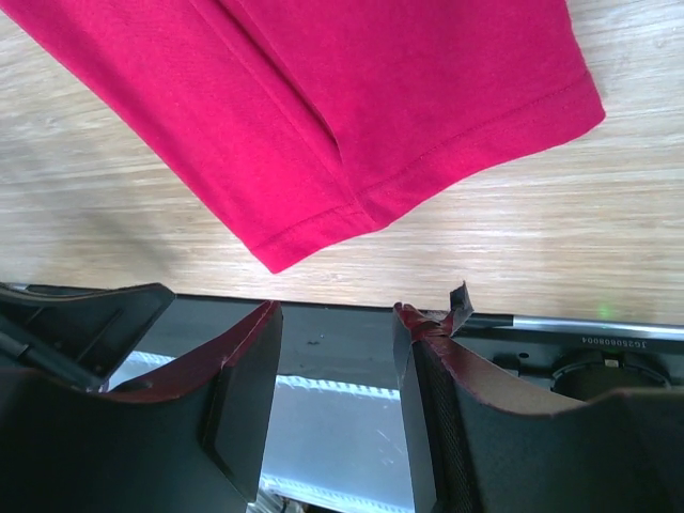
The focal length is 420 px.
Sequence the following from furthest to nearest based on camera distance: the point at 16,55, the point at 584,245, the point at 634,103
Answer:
the point at 16,55
the point at 584,245
the point at 634,103

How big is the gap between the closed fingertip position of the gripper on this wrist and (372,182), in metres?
0.09

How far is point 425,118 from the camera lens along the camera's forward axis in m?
0.19

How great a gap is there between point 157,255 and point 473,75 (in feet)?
0.94

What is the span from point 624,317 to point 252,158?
0.24 meters

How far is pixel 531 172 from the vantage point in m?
0.20

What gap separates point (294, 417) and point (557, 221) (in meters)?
0.39

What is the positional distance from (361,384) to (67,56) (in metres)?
0.33

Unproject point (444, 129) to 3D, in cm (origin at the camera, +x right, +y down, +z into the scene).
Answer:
(4.6, -5.8, 19.2)

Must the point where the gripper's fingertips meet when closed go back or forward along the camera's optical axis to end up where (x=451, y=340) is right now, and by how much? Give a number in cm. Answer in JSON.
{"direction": "back", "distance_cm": 4.6}

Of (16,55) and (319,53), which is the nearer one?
(319,53)

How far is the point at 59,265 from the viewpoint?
0.42 m

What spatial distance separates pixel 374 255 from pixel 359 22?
0.460 feet

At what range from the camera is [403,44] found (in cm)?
17.4

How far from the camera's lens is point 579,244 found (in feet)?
0.72

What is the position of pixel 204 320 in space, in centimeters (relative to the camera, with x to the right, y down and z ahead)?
(-13.3, 6.1, 40.0)

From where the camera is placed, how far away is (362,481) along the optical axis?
0.59m

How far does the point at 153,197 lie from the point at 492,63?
0.24 meters

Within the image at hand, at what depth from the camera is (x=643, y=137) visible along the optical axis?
0.574 feet

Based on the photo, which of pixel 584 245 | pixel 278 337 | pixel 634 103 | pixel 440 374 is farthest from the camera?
pixel 584 245

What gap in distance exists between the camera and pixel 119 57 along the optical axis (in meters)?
0.22

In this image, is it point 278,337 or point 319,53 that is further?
point 319,53

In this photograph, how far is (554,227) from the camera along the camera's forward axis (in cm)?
21.8

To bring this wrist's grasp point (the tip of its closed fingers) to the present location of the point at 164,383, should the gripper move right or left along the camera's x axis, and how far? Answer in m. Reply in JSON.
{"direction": "left", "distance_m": 0.028}

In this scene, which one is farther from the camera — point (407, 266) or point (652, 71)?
point (407, 266)

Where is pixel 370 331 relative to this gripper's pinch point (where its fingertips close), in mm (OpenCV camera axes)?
(24, 42, 182)

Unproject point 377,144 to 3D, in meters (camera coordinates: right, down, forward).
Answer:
(0.017, -0.055, 0.208)
